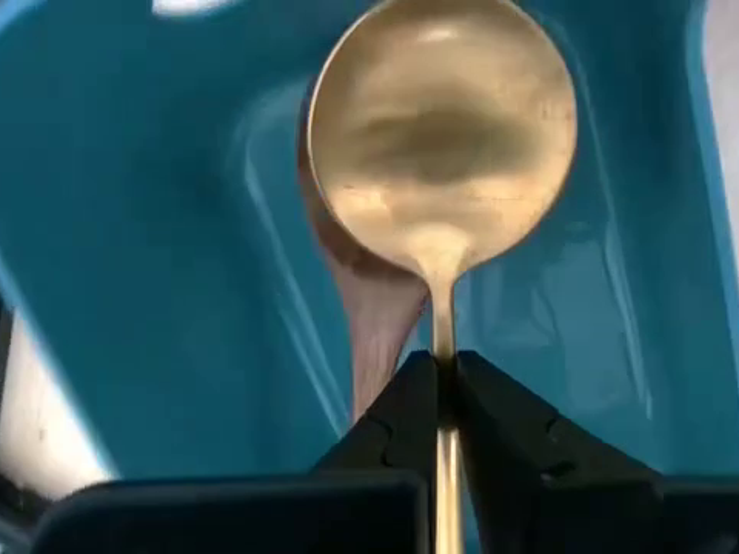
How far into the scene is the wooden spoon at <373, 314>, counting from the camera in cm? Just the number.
12.1
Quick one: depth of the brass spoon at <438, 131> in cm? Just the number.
10.3
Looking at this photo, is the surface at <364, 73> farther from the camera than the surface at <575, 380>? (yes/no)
No.
